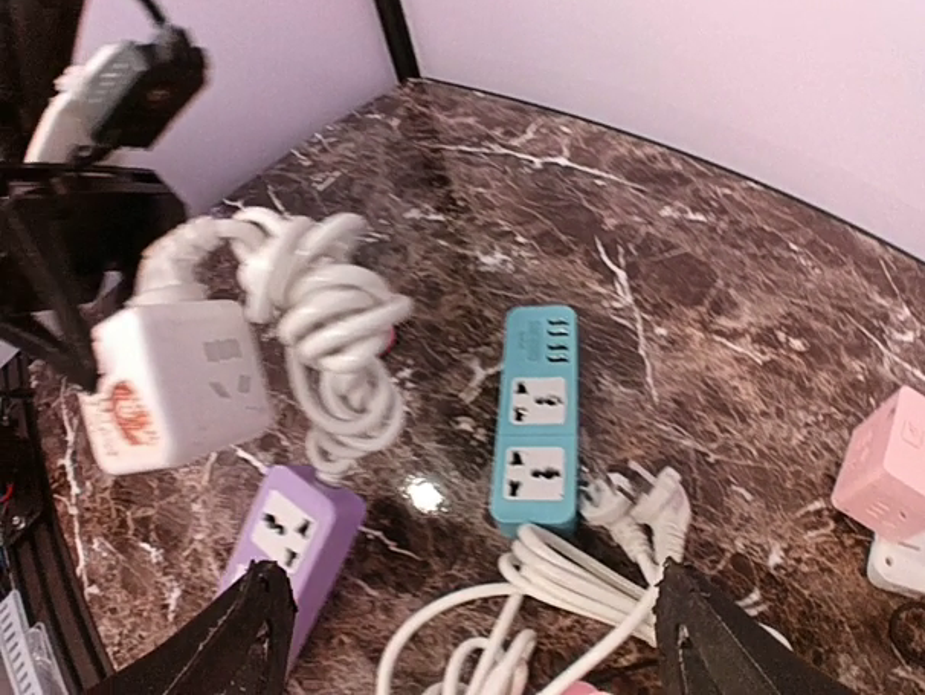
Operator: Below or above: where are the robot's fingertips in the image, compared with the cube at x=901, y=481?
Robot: below
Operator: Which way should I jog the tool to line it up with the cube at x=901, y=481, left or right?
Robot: right
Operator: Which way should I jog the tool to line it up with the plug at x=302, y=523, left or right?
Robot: left
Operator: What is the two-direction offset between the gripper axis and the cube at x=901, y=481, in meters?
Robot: 0.214 meters right and 0.066 meters down
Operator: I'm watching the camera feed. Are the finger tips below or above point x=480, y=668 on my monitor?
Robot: above
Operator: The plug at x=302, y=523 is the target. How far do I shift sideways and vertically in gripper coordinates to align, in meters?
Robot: 0.086 meters left and 0.103 meters down
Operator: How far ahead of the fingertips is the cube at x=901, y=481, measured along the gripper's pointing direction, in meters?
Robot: about 0.081 meters
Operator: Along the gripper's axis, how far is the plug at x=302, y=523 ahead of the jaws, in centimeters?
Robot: about 11.2 centimeters
